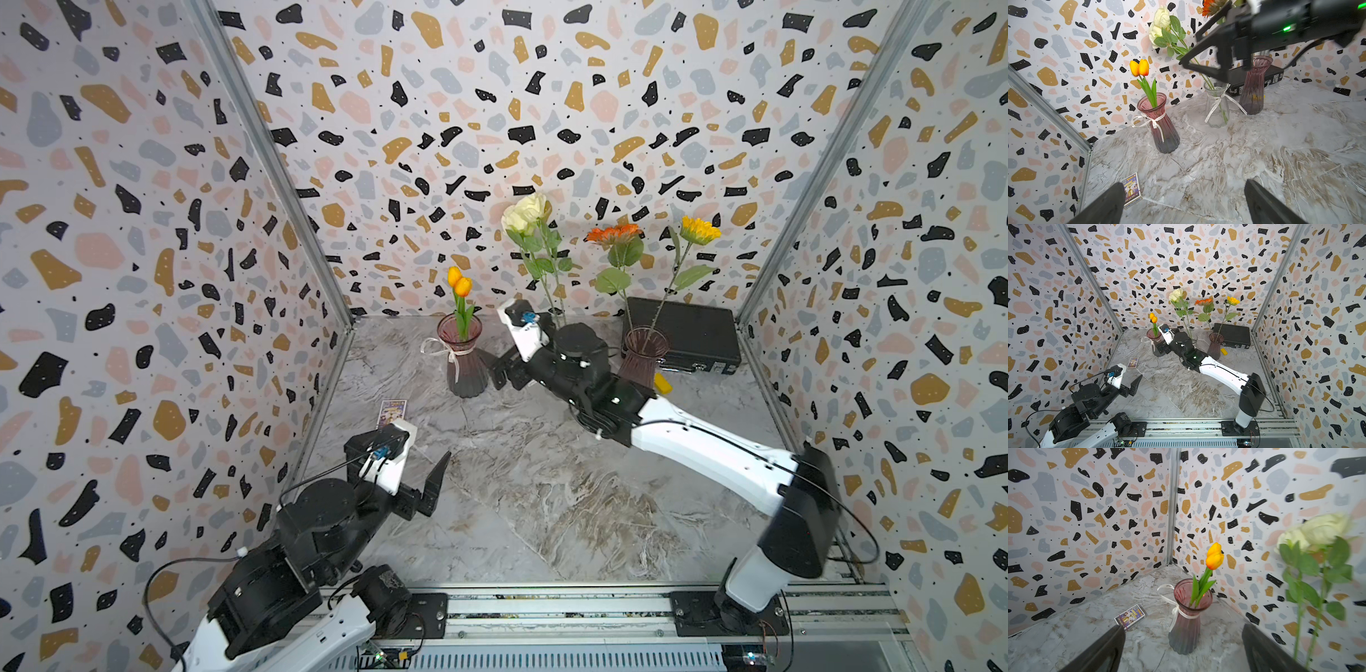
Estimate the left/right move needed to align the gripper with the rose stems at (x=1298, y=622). Right: 32.8 cm.
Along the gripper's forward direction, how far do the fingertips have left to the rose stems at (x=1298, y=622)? 18.7 cm.
